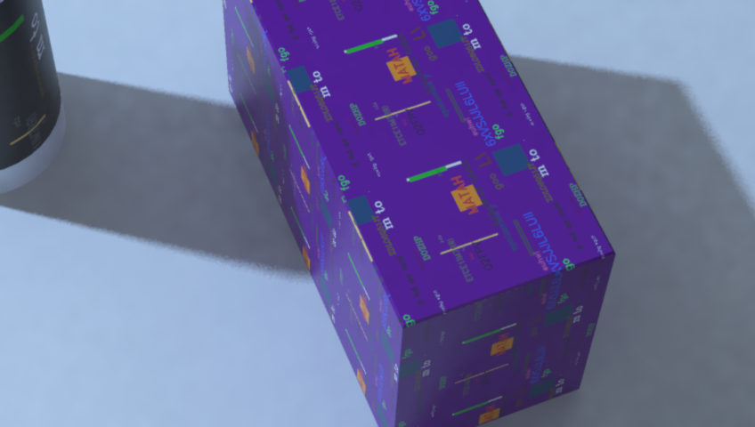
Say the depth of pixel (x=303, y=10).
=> ~61.5 cm
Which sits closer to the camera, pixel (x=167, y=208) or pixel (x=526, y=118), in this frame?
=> pixel (x=526, y=118)
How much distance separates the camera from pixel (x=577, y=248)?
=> ~57.2 cm
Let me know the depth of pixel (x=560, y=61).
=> ~72.4 cm
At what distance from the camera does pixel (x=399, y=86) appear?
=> ~60.1 cm
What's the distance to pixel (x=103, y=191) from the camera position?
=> ~68.9 cm
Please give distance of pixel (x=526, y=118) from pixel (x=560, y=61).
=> ~13.4 cm
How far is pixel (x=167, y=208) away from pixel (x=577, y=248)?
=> ~17.8 cm
